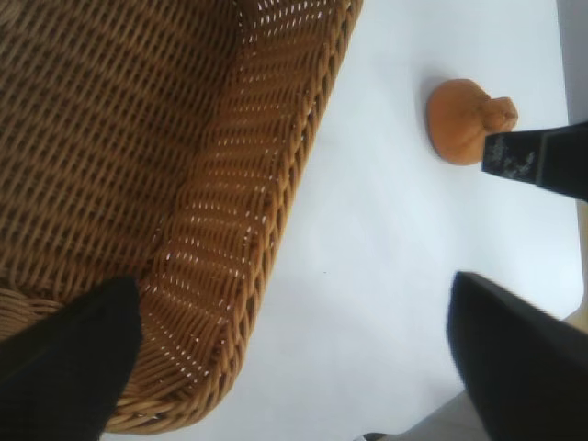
1. Please tell me the depth of point <396, 167> as seen from the camera.
42.9 cm
2. Please tell me the depth of point <192, 162> as seen from the camera.
30.0 cm
3. Please tell me the depth of point <361, 319> as seen from the camera.
40.9 cm
